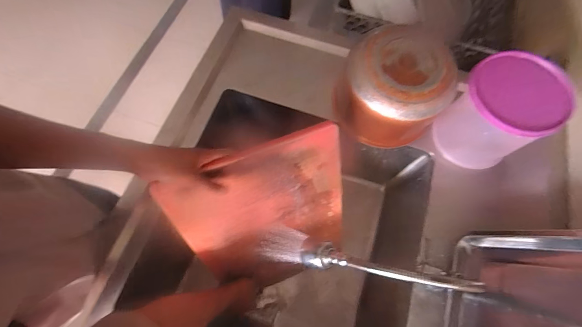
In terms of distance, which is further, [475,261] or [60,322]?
[475,261]

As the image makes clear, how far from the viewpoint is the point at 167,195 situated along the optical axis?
44.3 centimetres

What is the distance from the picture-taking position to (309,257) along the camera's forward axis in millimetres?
450

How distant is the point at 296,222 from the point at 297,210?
1.49 inches

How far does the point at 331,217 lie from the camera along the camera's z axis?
2.065ft

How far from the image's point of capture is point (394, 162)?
27.40 inches

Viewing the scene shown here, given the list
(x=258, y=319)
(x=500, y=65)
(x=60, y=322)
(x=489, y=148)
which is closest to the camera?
(x=60, y=322)

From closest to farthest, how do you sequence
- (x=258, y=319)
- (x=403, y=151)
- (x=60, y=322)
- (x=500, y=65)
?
(x=60, y=322) → (x=500, y=65) → (x=403, y=151) → (x=258, y=319)

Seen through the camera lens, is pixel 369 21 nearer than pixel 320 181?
No

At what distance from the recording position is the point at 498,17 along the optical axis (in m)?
0.810

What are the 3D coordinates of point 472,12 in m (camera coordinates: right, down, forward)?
(0.546, -0.455, 0.813)

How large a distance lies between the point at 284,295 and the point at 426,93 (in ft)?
2.033

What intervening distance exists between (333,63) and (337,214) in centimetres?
36.9

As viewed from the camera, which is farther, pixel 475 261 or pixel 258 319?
pixel 258 319

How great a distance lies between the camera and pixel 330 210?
2.000 ft

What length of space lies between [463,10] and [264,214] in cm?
85.1

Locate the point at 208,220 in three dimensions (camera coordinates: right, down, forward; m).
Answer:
(-0.153, 0.106, 0.499)

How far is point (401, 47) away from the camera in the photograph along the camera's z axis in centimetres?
50.1

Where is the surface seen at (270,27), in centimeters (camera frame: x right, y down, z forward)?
(-5.2, -34.8, 68.9)

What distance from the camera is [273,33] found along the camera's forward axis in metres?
0.691

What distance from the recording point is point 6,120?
13.15 inches

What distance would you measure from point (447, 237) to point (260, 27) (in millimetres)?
645

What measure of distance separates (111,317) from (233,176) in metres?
0.249
